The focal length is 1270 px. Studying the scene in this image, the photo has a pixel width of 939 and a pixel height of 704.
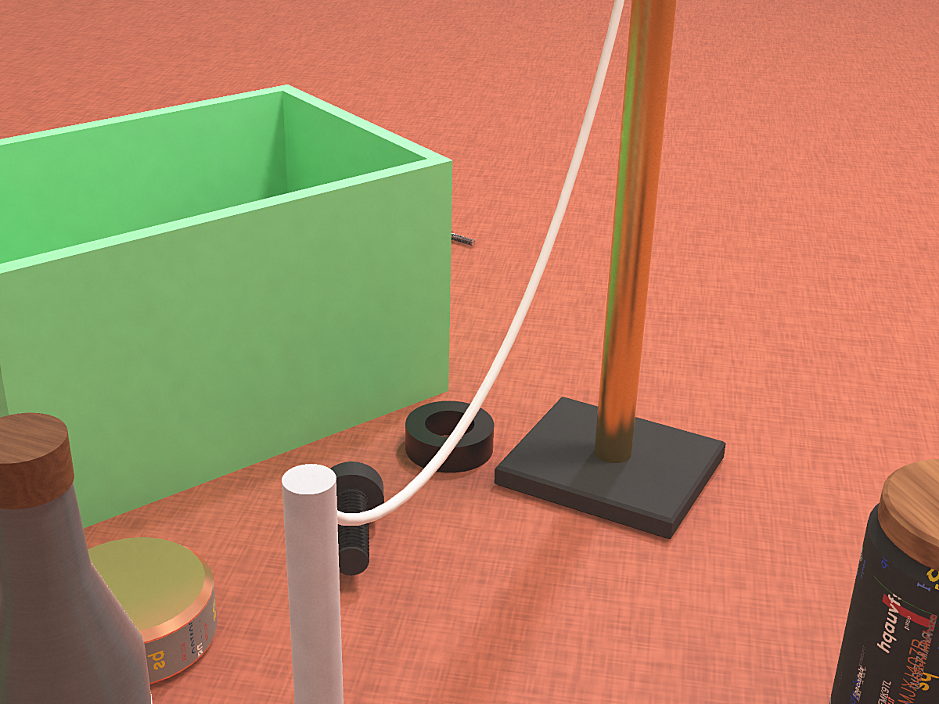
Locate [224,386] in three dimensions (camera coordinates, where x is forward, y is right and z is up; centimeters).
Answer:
(76.6, -14.8, -2.1)

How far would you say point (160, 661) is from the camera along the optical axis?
2.039 ft

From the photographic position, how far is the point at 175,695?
62.4 centimetres

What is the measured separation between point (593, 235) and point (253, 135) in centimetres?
34.6

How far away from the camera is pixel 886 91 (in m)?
1.552

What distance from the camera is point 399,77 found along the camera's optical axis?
155.8cm

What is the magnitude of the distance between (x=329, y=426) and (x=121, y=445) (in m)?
0.146

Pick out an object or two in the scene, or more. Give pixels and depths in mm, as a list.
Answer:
- bolt [462, 239]: 1111 mm

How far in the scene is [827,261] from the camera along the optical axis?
1.101 meters

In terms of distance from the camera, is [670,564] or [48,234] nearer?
[670,564]

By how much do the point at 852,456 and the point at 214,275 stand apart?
0.423m

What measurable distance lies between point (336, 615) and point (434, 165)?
38.6cm

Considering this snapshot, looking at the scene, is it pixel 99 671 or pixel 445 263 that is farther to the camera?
pixel 445 263

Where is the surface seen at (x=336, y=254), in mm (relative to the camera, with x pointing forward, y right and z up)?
(781, -81, 60)

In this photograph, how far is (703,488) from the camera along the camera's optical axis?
0.787 metres

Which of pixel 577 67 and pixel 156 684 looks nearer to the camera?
pixel 156 684

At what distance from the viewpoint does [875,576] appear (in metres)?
0.552

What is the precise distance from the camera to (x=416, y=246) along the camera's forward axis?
0.819 m
